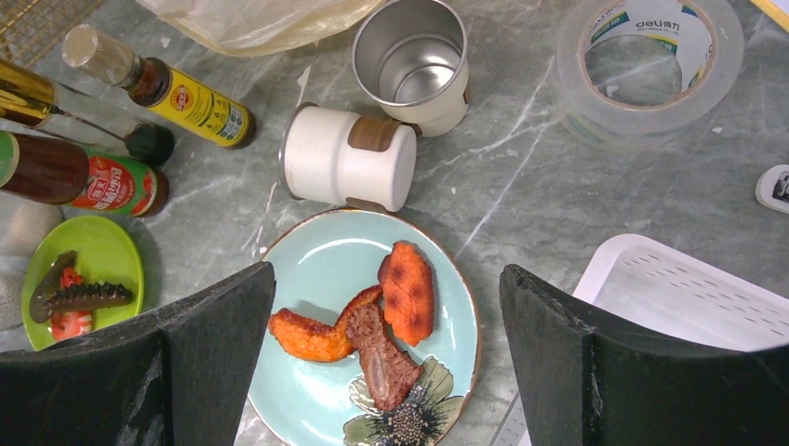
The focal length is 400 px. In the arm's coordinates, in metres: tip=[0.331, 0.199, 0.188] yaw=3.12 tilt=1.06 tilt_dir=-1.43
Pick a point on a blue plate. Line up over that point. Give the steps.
Blue plate: at (317, 265)
Spot straight below the gripper: (454, 280)
Offset right in the picture ≈ -0.115 m
Offset up in the picture ≈ 0.014 m
Picture right, in the arm's axes = (cos(yaw), sin(yaw)) = (cos(3.12), sin(3.12)) = (-1.000, 0.022)
Picture up, in the arm's axes = (-sin(yaw), cos(yaw)) = (-0.022, -1.000)
Move = offset right × picture right + offset up × picture up = -0.115 × (-1.000, 0.022) + 0.014 × (-0.022, -1.000) = (0.115, -0.017) m
New position = tip + move = (0.331, 0.199) + (0.115, -0.017) = (0.446, 0.182) m
Length of the move = √(0.115² + (-0.017)²) = 0.116 m
Lined up to begin with (within 0.02 m)? 0.116 ≥ 0.02, so no
